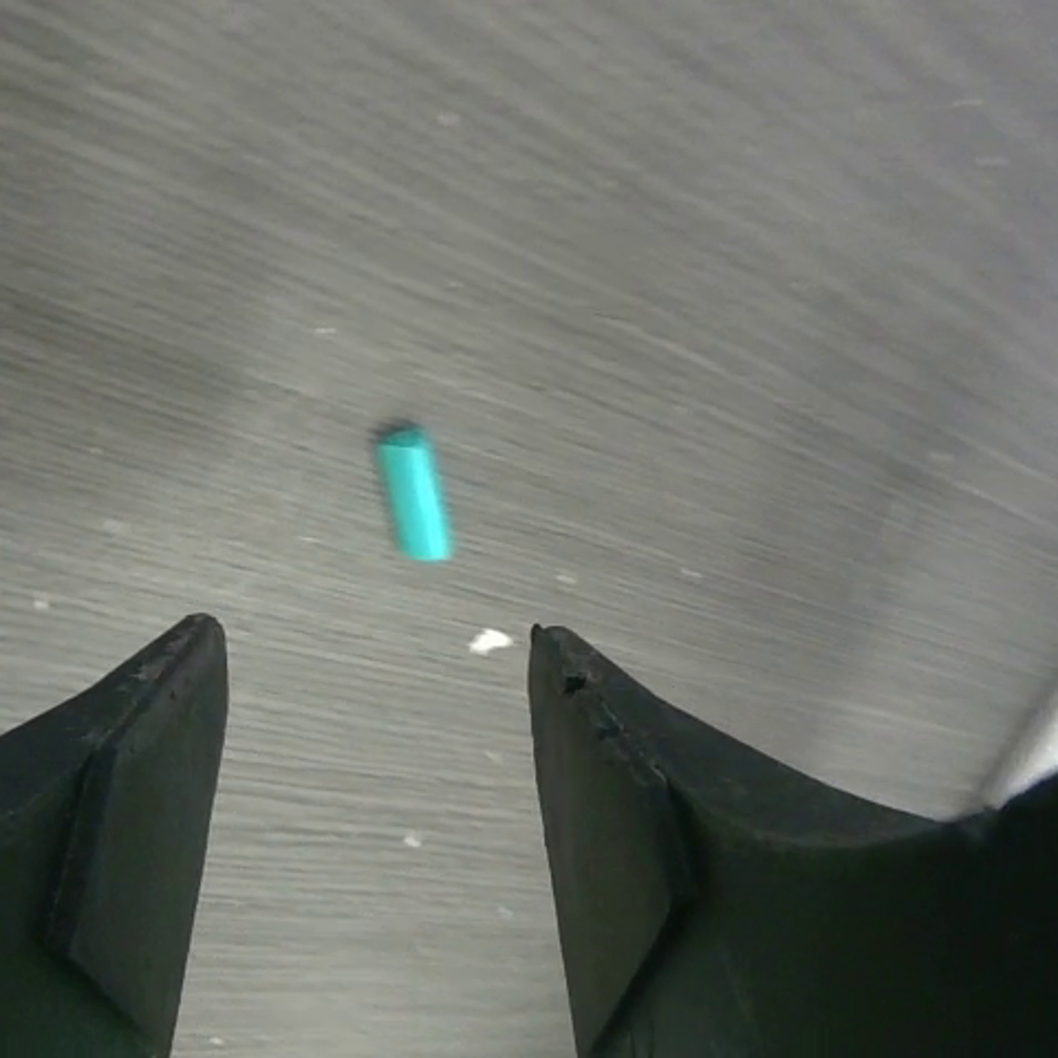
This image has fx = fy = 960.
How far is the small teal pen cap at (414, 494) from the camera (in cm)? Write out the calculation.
Actual size ≈ 3.4 cm
Edges: (401, 426), (428, 560)
Size in pixels = √((428 − 401)² + (560 − 426)²) = 137 px
Depth = focal length × actual size ÷ size in pixels = 960 × 3.4 ÷ 137 = 23.8 cm
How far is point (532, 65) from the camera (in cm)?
21.0
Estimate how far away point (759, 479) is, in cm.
28.0
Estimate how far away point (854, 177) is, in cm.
25.7
